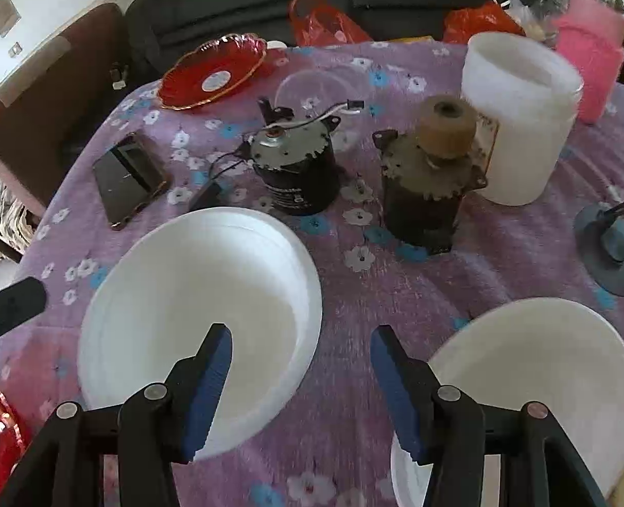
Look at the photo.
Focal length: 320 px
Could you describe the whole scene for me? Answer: Two black gripper fingers reach over a surface covered with purple floral cloth. White bowls, a dark phone, a red dish, a white container and two dark motor-like devices sit on it. Dark seating and some orange-red plastic bags are visible in the background.
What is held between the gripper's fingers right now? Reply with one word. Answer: Nothing
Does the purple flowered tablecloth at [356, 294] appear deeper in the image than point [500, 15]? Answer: no
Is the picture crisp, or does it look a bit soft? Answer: A bit soft
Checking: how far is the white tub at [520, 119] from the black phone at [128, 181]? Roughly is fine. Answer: 37 centimeters
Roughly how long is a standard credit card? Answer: About 8.6 centimetres
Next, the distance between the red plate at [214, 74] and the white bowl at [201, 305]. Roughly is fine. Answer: 35 centimeters
